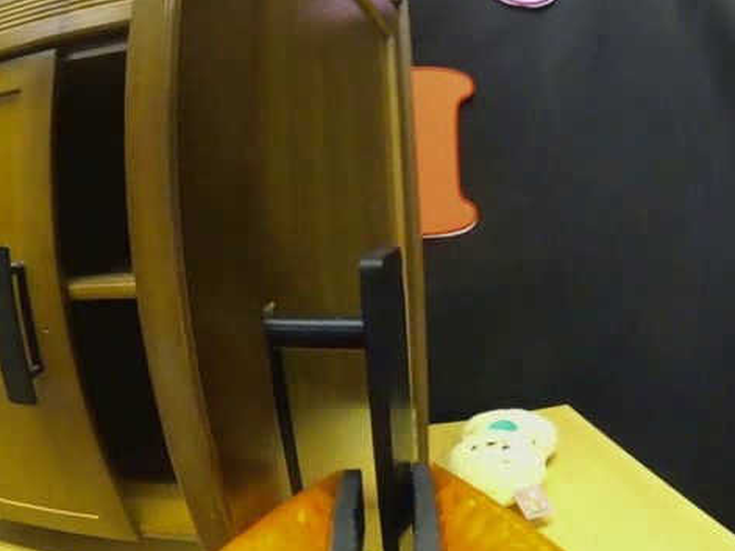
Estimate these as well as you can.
- How far away from the viewer does the surface at column 640, row 478 sit?
A. 31.3cm B. 18.6cm C. 11.1cm D. 52.7cm
- D
- How much farther than the surface at column 155, row 175 is the surface at column 283, row 223 from the camera?
A. 43.1cm B. 22.2cm C. 11.4cm D. 5.9cm
- D
- Can you tell how far the surface at column 145, row 13 is from the camera?
A. 9.9cm B. 5.8cm
- A
- From the camera's point of view, which is nearer: the surface at column 234, row 473 or the surface at column 545, row 511?
A. the surface at column 545, row 511 B. the surface at column 234, row 473
- B
- Say the depth of the surface at column 222, row 55.
A. 22.7cm B. 12.4cm
- B
- What is the Euclidean distance between the surface at column 283, row 223 and the surface at column 222, row 55?
A. 4.3cm B. 10.3cm C. 6.6cm D. 16.0cm
- C
- What is the Euclidean distance between the surface at column 145, row 13 and the surface at column 545, row 511?
A. 59.4cm B. 28.3cm
- A
